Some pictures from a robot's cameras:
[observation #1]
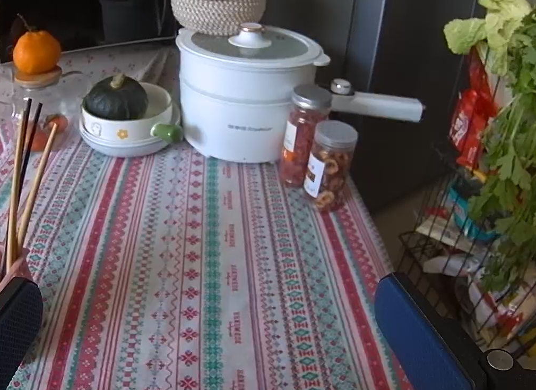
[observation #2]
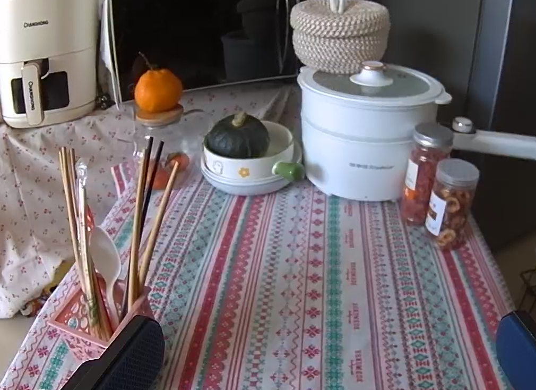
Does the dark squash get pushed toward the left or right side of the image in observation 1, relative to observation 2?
Left

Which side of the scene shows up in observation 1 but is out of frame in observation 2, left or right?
Right

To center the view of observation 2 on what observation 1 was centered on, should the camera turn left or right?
Right

